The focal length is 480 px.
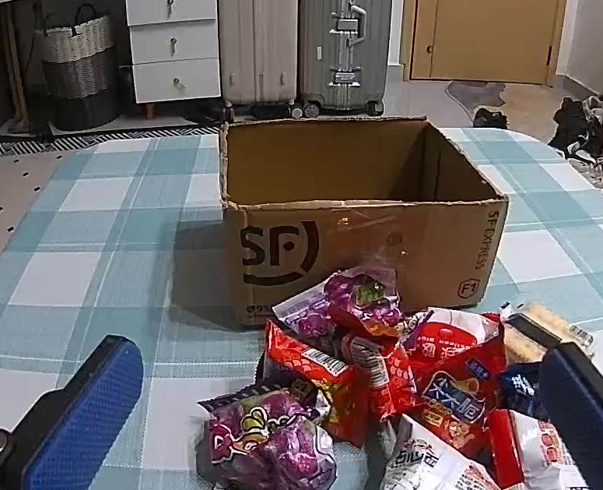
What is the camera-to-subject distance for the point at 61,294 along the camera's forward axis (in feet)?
1.24

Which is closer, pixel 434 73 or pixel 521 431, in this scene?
pixel 521 431

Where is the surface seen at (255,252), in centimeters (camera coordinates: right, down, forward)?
(-3.0, 0.5, 31.6)

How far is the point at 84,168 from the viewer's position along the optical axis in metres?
0.56

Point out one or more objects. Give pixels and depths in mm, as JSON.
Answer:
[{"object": "open cardboard box", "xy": [352, 245], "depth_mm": 320}, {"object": "blue checked tablecloth", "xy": [119, 222], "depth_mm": 469}]

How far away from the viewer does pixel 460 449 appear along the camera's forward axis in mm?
243

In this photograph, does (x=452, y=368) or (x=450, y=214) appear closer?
(x=452, y=368)

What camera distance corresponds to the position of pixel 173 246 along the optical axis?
439 millimetres

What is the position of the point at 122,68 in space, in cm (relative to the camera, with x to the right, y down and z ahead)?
(-74.9, -70.5, 177.7)

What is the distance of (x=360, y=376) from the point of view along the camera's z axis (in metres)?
0.25

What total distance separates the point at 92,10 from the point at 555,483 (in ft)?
7.28

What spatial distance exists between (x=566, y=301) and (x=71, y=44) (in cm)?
180.4

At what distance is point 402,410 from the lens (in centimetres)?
25.7

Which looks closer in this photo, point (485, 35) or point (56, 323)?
point (56, 323)

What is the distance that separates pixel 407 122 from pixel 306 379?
0.28 m

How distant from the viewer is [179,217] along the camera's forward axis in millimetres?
479

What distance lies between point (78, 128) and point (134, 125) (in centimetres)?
25.3

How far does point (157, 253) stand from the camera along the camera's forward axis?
1.408 ft
